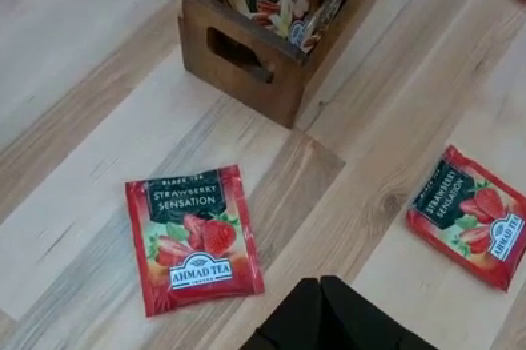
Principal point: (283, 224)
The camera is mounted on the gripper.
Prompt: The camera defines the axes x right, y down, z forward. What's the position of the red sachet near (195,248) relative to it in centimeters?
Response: (-4.7, 1.3, 23.5)

